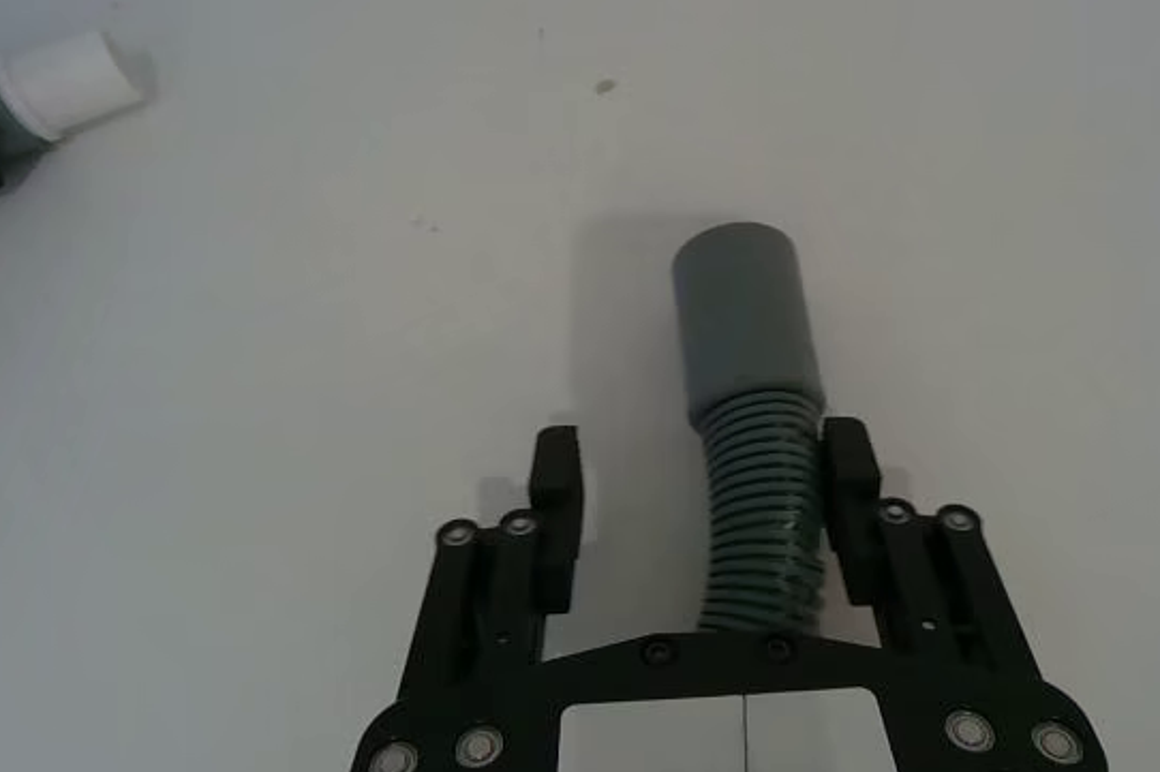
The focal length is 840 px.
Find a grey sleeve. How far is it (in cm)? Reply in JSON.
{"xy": [741, 315], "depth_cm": 16.5}
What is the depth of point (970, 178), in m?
0.194
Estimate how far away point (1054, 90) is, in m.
0.203
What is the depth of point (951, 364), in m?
0.176
